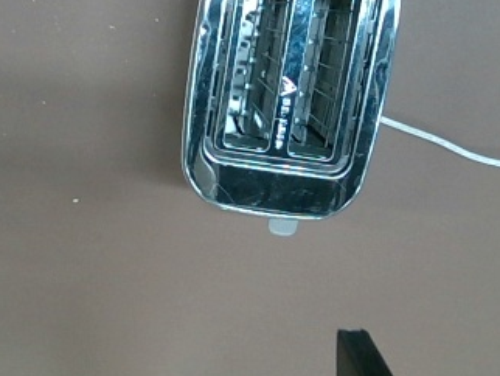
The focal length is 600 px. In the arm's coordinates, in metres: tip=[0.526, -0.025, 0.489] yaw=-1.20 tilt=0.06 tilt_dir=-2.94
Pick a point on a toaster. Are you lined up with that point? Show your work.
Toaster: pixel (294, 78)
Going straight down, the gripper lands at: (185, 134)
Gap right in the image ~ 0.084 m
Gap up in the image ~ 0.041 m
Image right, in the arm's axes = (cos(yaw), sin(yaw)) = (cos(-1.20), sin(-1.20)) = (0.362, -0.932)
Image up, in the arm's axes = (-sin(yaw), cos(yaw)) = (0.932, 0.362)
Move = gap right * image right + gap up * image up = 0.084 * (0.362, -0.932) + 0.041 * (0.932, 0.362) = (0.069, -0.063) m
New position = tip + move = (0.526, -0.025) + (0.069, -0.063) = (0.595, -0.088) m
Length of the move = sqrt(0.069**2 + (-0.063)**2) = 0.093 m
Lined up (within 0.02 m)? 0.093 >= 0.02, so no
